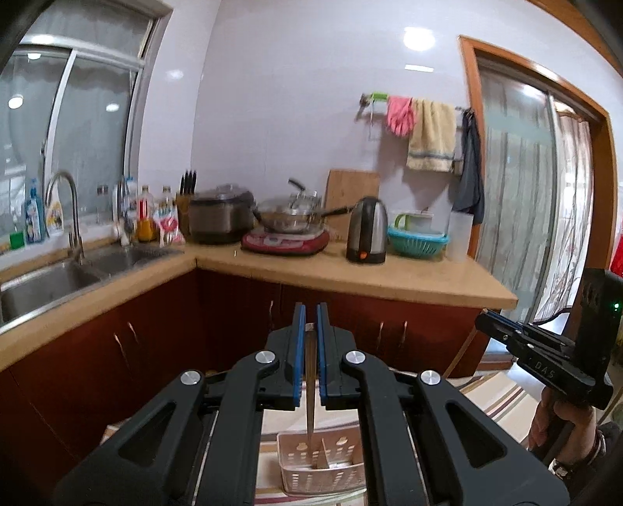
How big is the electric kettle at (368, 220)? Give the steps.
Physical span ~ 22.8 cm
Opposite edges: (365, 262), (371, 196)
Span in the image = sqrt((371 - 365)**2 + (262 - 196)**2) = 66 px
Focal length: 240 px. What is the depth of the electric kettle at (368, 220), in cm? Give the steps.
Distance from the camera = focal length * physical span / span in the image = 240 * 22.8 / 66 = 82.9 cm
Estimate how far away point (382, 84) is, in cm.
99.2
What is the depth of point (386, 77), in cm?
97.3
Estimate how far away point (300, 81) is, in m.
1.10
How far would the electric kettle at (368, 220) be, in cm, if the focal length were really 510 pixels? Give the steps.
Distance from the camera = focal length * physical span / span in the image = 510 * 22.8 / 66 = 176.2 cm
